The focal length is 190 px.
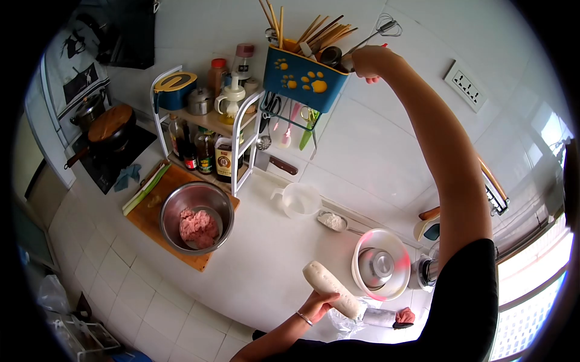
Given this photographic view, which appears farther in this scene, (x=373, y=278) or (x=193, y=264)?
(x=373, y=278)

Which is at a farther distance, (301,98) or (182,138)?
(182,138)

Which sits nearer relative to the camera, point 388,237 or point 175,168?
point 175,168

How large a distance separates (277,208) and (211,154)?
13.10 inches

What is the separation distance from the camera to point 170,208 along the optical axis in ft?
1.687

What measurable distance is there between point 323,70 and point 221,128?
326 millimetres

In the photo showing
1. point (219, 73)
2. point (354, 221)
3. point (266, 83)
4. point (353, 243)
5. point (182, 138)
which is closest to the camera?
point (266, 83)

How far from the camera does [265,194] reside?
2.510 feet

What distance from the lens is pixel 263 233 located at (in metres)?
0.675

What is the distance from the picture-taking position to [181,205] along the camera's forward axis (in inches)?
22.81

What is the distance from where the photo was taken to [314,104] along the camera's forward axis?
0.420 meters

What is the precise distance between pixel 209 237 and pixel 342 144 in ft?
1.898

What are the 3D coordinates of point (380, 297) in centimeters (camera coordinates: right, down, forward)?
(31.3, 41.4, 53.8)

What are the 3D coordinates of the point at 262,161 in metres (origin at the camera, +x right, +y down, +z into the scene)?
(-0.136, -0.098, 0.760)

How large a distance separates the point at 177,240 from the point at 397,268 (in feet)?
2.947

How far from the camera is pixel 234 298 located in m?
0.528

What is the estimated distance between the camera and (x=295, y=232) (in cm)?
71.2

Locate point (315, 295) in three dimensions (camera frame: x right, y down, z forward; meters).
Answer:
(0.051, 0.285, 0.416)

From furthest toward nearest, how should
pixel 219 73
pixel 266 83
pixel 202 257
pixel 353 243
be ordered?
pixel 353 243, pixel 202 257, pixel 219 73, pixel 266 83

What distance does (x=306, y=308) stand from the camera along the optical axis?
38.2 centimetres

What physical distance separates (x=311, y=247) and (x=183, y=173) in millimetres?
612

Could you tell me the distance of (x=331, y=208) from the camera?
0.813 m

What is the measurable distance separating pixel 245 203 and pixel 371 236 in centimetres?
52.6
